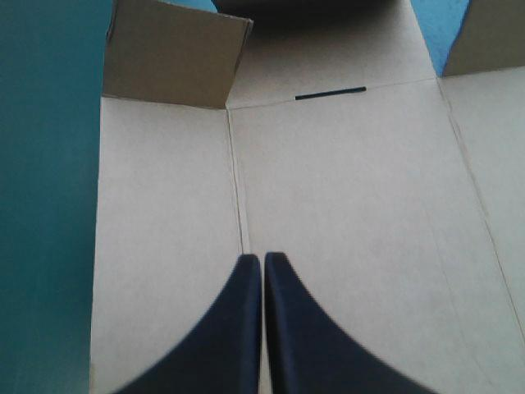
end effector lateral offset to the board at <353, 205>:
7 cm to the right
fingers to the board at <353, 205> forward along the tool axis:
19 cm
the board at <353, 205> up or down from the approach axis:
down
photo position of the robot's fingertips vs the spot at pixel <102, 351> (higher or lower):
higher
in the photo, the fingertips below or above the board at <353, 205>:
below
